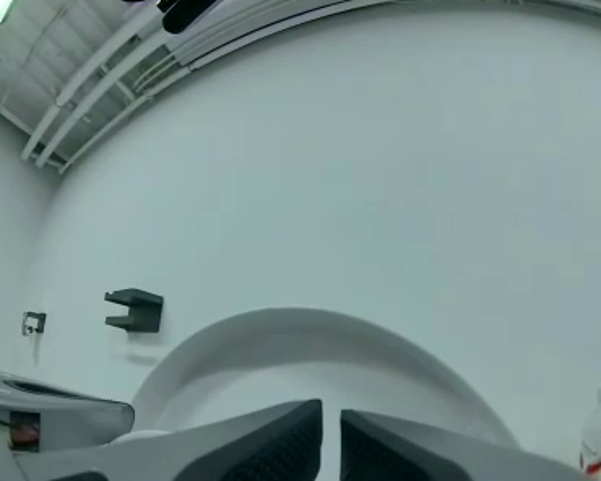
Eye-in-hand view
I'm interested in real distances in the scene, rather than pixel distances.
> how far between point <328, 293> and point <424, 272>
about 18.1 centimetres
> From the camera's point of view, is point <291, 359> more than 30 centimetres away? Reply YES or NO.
NO
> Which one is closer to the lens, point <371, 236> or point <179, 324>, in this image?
point <371, 236>
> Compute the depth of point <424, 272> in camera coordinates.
about 40.1 centimetres
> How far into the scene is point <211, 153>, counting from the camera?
about 84.4 centimetres
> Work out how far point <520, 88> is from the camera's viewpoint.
about 52.7 centimetres
